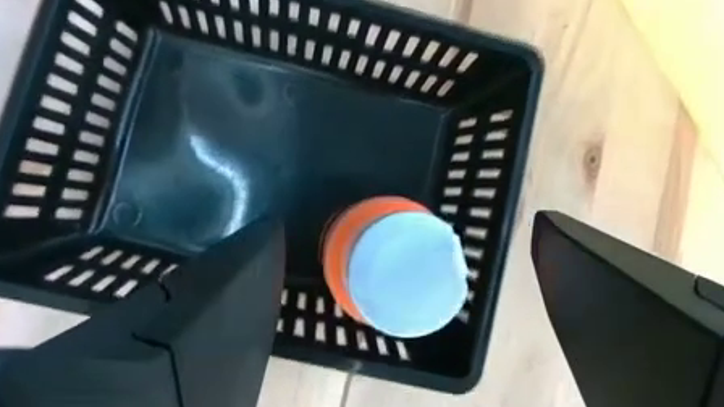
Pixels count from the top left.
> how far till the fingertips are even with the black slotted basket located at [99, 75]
8.5 cm.
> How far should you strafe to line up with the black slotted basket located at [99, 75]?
Left by 10.6 cm.
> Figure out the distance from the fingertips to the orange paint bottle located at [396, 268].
0.8 cm.
